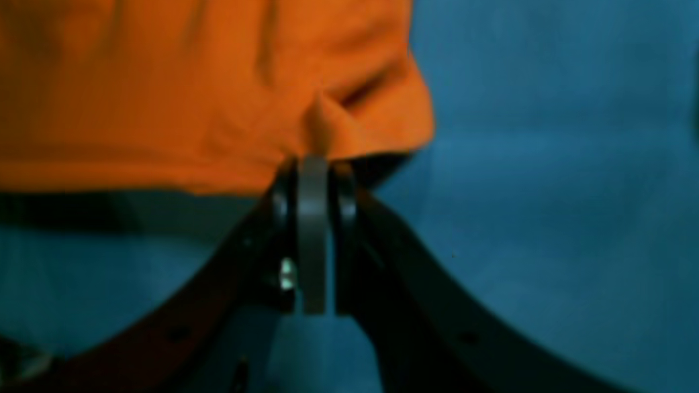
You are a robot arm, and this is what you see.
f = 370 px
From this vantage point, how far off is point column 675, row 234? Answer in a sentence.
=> It's about 14.6 cm away.
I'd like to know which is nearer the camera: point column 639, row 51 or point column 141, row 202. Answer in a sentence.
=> Point column 639, row 51 is closer to the camera.
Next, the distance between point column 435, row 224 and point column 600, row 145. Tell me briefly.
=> ~7.2 cm
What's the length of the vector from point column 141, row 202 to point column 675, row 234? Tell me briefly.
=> Best guess: 26.7 cm.
